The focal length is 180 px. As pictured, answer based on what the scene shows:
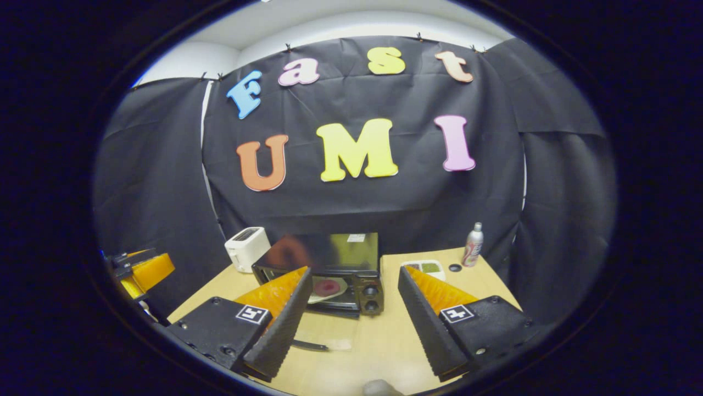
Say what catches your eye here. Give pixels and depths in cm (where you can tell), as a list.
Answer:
- handle [307,345]
- bottle [472,245]: 50.7 cm
- small dark cap [455,268]: 53.9 cm
- divided snack tray [425,268]: 57.2 cm
- plate [322,296]: 41.8 cm
- oven [335,254]: 44.5 cm

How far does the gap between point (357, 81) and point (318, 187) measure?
608 millimetres

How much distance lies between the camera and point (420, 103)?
0.621 metres

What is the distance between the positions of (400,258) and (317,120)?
783mm

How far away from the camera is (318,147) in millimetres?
738

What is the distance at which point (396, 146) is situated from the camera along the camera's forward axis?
693 mm

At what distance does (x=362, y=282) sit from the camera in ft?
1.163

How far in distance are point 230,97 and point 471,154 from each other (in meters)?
1.379

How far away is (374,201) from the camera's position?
0.764 m

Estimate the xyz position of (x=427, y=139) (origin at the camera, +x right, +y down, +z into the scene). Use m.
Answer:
(0.317, -0.299, 0.660)

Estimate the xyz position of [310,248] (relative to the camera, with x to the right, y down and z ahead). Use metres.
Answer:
(-0.124, 0.157, 0.489)

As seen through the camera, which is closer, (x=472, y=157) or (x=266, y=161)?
(x=472, y=157)

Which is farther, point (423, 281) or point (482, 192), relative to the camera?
point (482, 192)

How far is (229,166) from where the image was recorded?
2.593 feet

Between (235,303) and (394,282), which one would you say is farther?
(394,282)

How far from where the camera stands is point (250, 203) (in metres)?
0.831

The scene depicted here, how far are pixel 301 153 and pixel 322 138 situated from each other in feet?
0.382

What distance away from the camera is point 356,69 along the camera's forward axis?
61.5 centimetres
